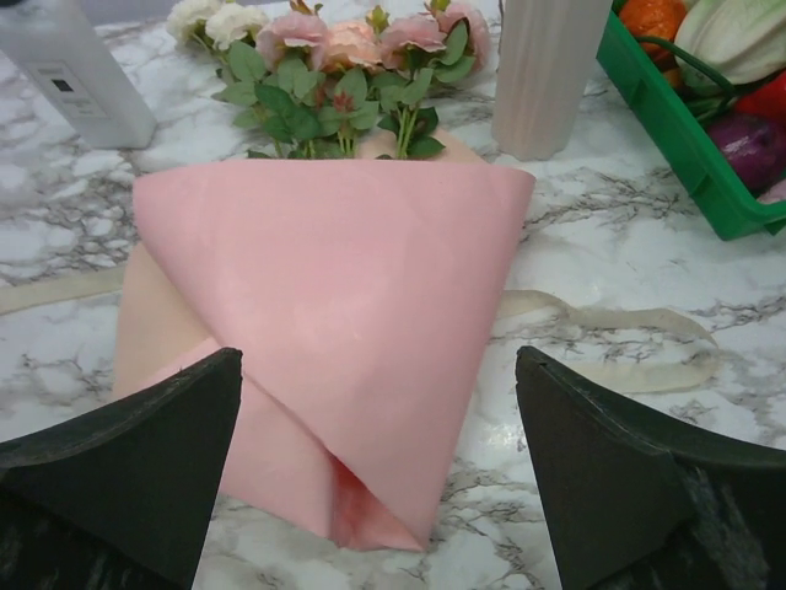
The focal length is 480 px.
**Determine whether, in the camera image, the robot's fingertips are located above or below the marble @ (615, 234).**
Below

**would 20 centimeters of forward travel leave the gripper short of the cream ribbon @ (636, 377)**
No

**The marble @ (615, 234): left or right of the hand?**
Right

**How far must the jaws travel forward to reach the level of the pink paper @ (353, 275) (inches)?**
About 5.6 inches

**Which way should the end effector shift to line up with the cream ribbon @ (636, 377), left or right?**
Right

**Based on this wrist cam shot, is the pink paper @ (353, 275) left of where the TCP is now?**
Yes

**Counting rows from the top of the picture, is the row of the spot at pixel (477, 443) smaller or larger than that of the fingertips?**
Larger

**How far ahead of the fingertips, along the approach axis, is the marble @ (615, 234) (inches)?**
About 9.8 inches

